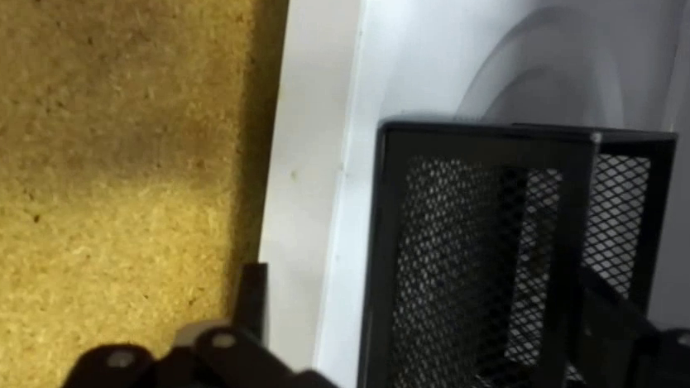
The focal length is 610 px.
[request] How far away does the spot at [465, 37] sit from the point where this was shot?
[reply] 218 millimetres
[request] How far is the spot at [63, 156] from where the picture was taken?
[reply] 168 millimetres
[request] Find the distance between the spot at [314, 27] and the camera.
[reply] 187 millimetres
